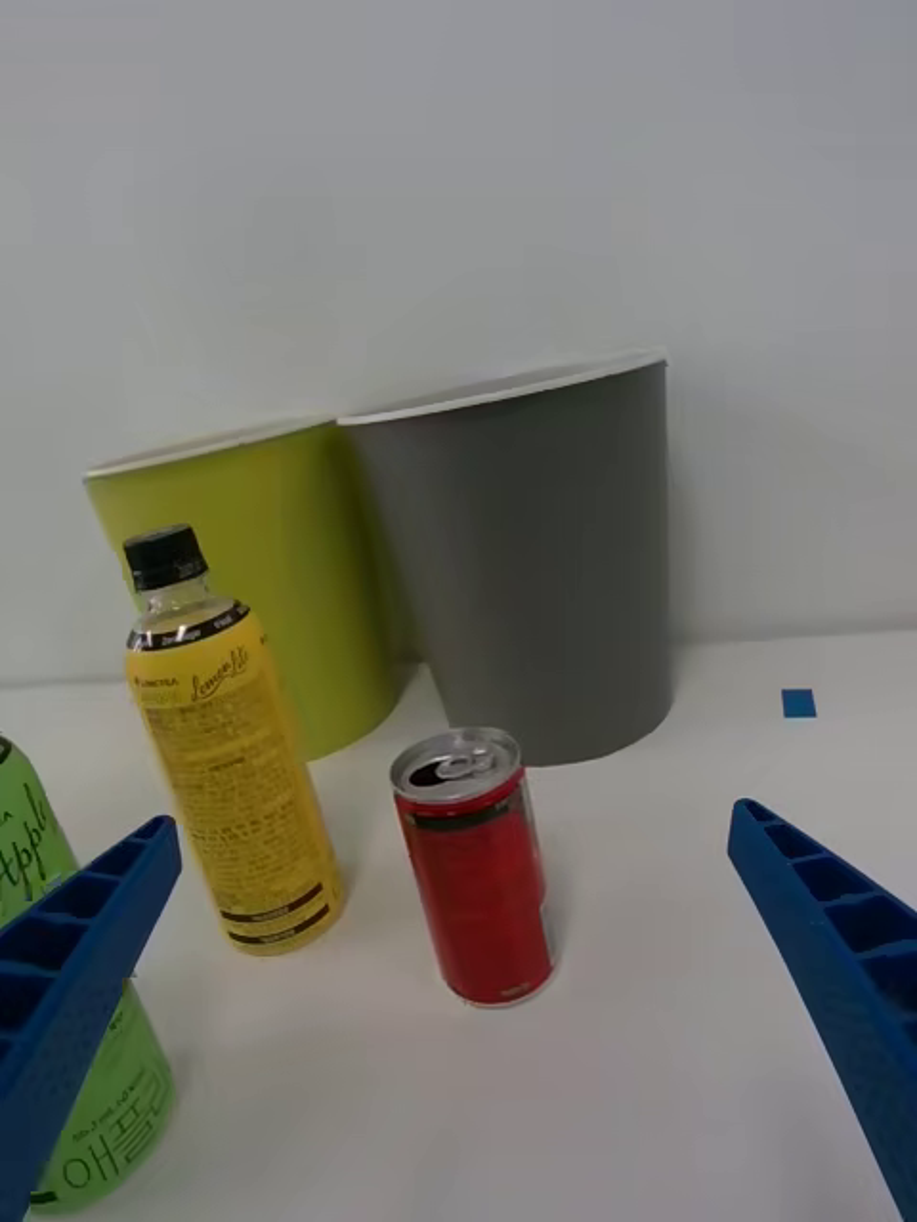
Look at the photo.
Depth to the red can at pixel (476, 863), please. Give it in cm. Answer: 27.9 cm
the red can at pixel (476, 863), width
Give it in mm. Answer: 50 mm
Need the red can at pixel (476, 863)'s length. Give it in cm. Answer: 11.3 cm
